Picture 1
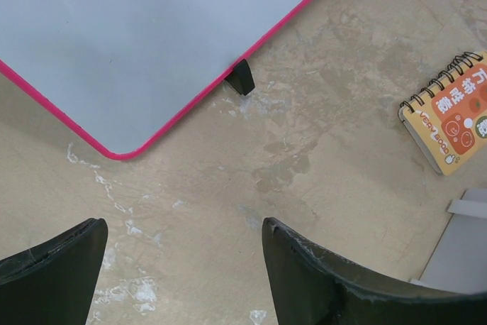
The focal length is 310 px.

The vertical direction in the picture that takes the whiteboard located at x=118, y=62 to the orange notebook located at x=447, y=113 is down.
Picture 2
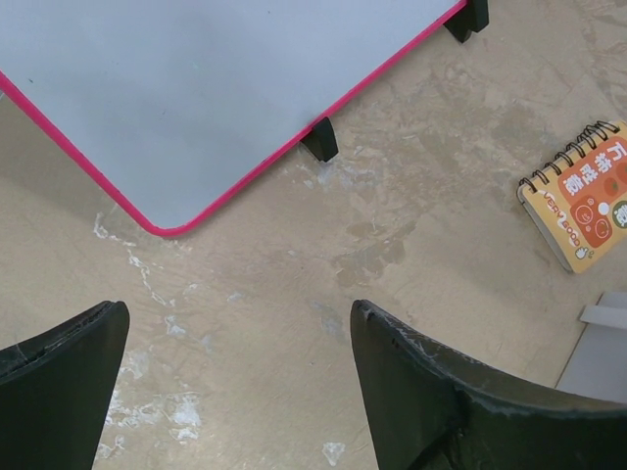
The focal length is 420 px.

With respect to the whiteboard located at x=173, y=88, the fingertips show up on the right side of the frame.
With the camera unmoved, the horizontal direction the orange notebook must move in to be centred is left.
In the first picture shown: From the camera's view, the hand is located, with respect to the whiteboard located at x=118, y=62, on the right.
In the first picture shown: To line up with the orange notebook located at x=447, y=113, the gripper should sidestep right.
